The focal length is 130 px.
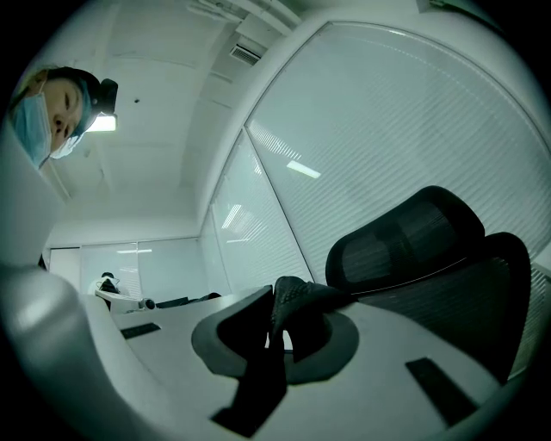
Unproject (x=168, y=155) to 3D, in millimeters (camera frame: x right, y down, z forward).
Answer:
(-2321, -1415, 2131)

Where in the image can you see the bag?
(301, 295)

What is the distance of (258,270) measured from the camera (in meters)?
0.918

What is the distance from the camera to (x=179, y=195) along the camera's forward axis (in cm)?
290.3

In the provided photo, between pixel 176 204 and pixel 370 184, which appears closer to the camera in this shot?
pixel 370 184

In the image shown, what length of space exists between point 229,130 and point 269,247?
1.507 meters

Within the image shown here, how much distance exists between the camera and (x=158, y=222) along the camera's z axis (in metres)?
2.302

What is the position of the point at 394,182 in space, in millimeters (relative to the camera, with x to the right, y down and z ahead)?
(398, -132, 338)

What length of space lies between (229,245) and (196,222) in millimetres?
2020

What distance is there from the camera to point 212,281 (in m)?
1.980

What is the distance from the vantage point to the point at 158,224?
228.9cm

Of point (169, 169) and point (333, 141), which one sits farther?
point (169, 169)

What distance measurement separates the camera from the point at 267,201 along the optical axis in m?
0.833

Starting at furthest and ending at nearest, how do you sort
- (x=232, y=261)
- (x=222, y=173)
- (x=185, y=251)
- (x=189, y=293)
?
(x=185, y=251) > (x=189, y=293) > (x=222, y=173) > (x=232, y=261)

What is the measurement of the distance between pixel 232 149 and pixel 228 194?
1.634ft

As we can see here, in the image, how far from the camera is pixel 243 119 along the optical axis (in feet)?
3.532

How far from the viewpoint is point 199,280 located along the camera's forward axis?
2222mm

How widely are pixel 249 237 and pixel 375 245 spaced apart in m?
0.871
